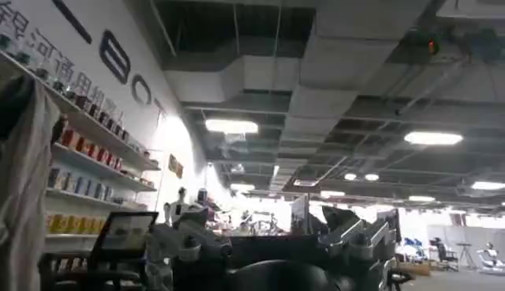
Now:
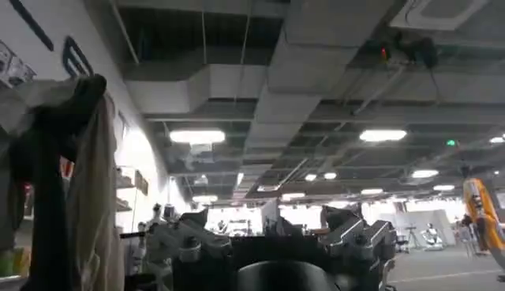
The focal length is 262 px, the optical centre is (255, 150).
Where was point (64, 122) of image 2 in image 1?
moved
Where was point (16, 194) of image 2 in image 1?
moved
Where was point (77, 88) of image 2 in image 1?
moved
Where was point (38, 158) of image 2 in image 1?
moved
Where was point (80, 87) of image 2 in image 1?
moved
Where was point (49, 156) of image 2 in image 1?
moved
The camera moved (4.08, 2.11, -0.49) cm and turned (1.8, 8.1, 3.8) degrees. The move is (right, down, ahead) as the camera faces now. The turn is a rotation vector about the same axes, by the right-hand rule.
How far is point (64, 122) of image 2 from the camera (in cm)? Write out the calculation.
Match in image 1: it moved, so can't triangulate
Depth ≈ 39.5 cm
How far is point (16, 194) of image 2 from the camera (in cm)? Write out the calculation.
Match in image 1: it moved, so can't triangulate
Depth ≈ 36.1 cm
